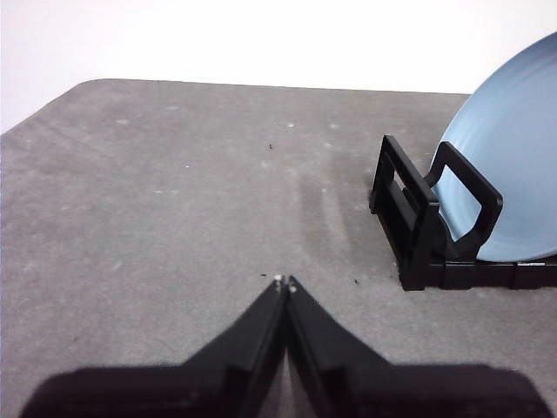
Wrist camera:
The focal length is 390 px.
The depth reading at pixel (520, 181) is 335 millimeters.
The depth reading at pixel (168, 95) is 667 millimeters.
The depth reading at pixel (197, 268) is 310 millimeters.
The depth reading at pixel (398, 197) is 344 millimeters.
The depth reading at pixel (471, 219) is 340 millimeters.
